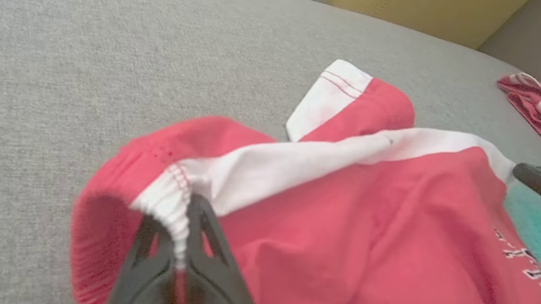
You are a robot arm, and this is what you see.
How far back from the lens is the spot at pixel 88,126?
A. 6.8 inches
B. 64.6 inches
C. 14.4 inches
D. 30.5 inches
A.
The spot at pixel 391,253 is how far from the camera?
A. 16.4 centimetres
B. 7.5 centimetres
A.
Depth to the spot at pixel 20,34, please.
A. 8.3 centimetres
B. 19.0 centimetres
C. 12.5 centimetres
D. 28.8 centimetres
B.
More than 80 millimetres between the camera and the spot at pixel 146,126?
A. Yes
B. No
A.
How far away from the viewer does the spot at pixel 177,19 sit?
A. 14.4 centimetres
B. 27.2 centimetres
B.
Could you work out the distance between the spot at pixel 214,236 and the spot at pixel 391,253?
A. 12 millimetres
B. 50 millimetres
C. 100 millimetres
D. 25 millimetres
C.
